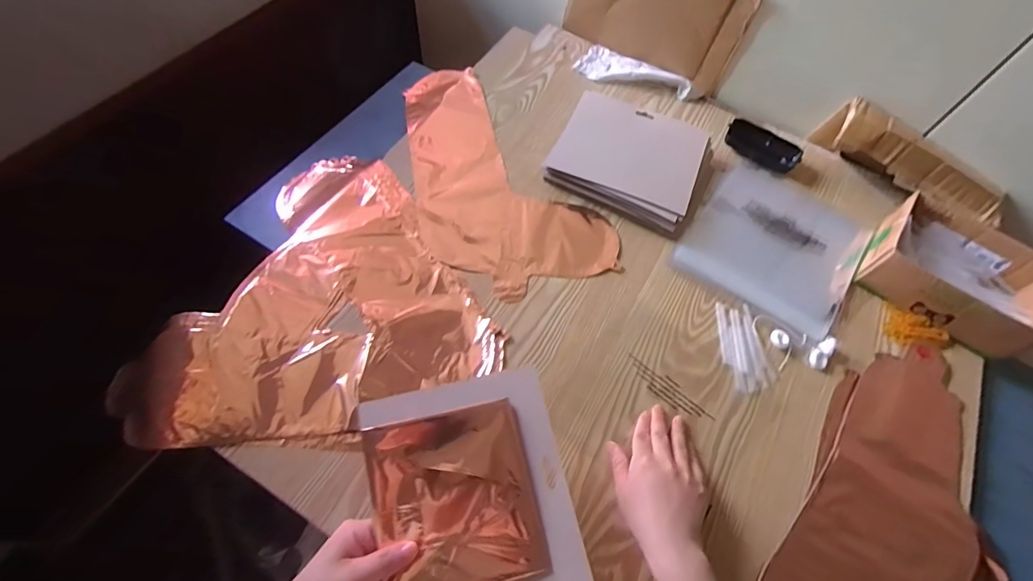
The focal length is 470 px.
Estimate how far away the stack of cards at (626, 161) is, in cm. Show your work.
Edges: (564, 127), (696, 185)
True size ≈ 20.1 cm
Size in pixels = √((696 - 564)² + (185 - 127)²) = 144 px
Distance = focal length · true size / size in pixels = 470 · 20.1 / 144 = 65.6 cm
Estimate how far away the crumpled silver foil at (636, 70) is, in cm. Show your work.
Edges: (580, 57), (689, 98)
True size ≈ 18.5 cm
Size in pixels = √((689 - 580)² + (98 - 57)²) = 116 px
Distance = focal length · true size / size in pixels = 470 · 18.5 / 116 = 75.0 cm
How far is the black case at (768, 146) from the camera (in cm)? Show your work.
Edges: (727, 129), (797, 165)
True size ≈ 11.9 cm
Size in pixels = √((797 - 727)² + (165 - 129)²) = 79 px
Distance = focal length · true size / size in pixels = 470 · 11.9 / 79 = 70.8 cm
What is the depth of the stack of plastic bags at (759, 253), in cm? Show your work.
Edges: (700, 210), (848, 289)
True size ≈ 22.6 cm
Size in pixels = √((848 - 700)² + (289 - 210)²) = 168 px
Distance = focal length · true size / size in pixels = 470 · 22.6 / 168 = 63.2 cm
